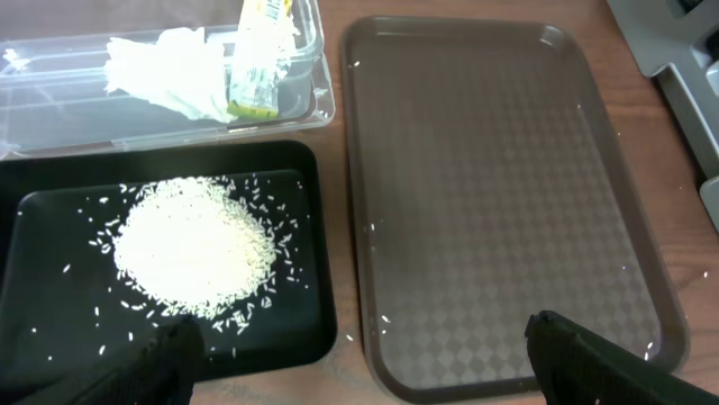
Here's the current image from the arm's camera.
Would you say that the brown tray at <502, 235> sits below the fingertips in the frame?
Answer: No.
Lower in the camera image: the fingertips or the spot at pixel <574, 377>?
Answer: In the camera image, the spot at pixel <574, 377> appears lower than the fingertips.
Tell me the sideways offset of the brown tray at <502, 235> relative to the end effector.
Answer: I'd say 5.5 inches to the right.
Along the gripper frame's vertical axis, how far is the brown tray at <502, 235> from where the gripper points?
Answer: Move 4.5 inches down.
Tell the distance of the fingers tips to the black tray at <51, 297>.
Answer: 12.7 inches in a straight line.
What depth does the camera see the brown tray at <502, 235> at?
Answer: I'd say 14.2 inches.
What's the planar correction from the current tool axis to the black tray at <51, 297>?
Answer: The gripper should go 9.9 inches to the left and 4.9 inches down.
